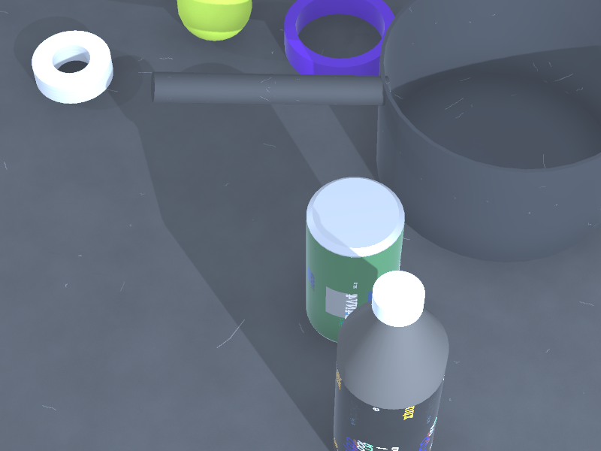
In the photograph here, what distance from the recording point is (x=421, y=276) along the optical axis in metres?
0.968

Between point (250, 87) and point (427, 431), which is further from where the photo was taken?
point (250, 87)

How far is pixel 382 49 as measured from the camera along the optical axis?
948 millimetres

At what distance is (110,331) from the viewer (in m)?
0.941

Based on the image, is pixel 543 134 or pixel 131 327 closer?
pixel 131 327

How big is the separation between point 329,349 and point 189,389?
106 millimetres

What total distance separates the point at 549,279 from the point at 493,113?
0.535ft

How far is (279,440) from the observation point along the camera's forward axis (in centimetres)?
88.9

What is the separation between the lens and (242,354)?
0.929 meters

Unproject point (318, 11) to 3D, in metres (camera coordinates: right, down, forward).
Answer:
(0.015, -0.188, 1.121)

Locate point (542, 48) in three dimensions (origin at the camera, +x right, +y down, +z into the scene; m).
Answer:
(0.198, -0.145, 1.048)

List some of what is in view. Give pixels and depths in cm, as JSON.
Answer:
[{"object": "can", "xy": [348, 248], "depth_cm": 83.6}]

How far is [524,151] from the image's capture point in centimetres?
103.4

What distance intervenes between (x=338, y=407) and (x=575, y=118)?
0.371 meters

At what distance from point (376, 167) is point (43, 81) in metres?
0.285

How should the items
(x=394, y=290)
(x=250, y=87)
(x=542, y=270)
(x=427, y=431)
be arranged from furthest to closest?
(x=542, y=270) > (x=250, y=87) > (x=427, y=431) > (x=394, y=290)

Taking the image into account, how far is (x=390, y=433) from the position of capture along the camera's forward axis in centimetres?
80.0

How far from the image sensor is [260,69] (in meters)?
1.092
